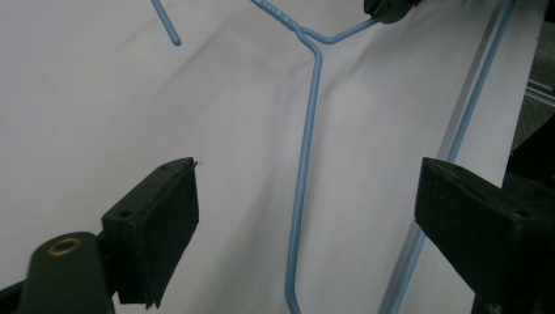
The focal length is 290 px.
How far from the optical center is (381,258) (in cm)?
14.5

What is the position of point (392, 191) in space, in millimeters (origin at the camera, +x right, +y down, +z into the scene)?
(65, 20, 161)

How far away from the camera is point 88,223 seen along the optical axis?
0.147 m

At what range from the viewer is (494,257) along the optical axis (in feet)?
0.210

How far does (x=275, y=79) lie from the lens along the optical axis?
0.630 feet

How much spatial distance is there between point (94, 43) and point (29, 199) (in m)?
0.114

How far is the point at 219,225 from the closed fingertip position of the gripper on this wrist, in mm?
61

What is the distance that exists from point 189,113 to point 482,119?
0.190 metres

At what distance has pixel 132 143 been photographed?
167mm

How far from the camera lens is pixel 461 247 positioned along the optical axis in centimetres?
7.5

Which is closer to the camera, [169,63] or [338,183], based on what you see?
[338,183]

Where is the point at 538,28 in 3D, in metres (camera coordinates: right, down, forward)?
(0.206, -0.102, 0.223)

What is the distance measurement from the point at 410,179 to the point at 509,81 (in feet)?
0.376

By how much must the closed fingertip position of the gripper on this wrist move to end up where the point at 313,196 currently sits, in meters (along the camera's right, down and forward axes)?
(0.010, 0.015, 0.045)

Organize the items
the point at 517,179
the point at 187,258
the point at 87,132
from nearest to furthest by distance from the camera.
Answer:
the point at 187,258, the point at 87,132, the point at 517,179

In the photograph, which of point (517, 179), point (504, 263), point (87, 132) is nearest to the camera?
point (504, 263)

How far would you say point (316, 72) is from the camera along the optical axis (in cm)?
19.5

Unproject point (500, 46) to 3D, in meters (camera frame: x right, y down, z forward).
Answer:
(0.169, -0.084, 0.213)

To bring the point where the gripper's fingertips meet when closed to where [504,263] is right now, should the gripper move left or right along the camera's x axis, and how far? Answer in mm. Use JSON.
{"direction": "right", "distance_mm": 40}

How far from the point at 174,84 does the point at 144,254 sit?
146mm

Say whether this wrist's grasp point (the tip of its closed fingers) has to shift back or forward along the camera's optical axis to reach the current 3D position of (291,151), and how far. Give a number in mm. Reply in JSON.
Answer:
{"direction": "forward", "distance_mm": 56}

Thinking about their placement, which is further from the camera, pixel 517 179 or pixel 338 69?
pixel 517 179

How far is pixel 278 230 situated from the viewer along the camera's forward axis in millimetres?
149

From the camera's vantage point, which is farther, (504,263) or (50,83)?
(50,83)

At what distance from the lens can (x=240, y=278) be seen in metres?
0.139

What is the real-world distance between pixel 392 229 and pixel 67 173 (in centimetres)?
18.2

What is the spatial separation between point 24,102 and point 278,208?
171 millimetres
